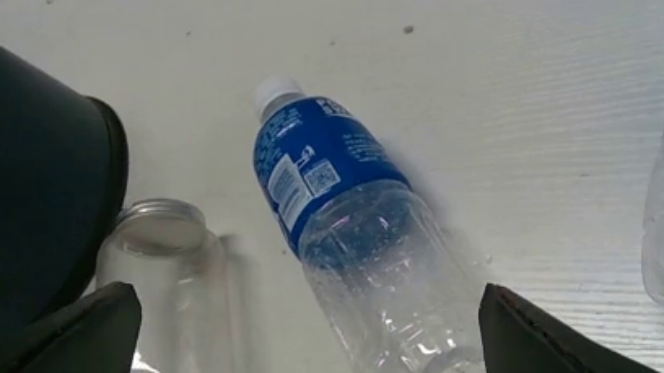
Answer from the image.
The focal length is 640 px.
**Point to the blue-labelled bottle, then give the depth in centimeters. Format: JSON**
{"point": [352, 246], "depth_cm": 29.0}

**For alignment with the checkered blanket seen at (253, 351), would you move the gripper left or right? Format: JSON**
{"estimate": null}

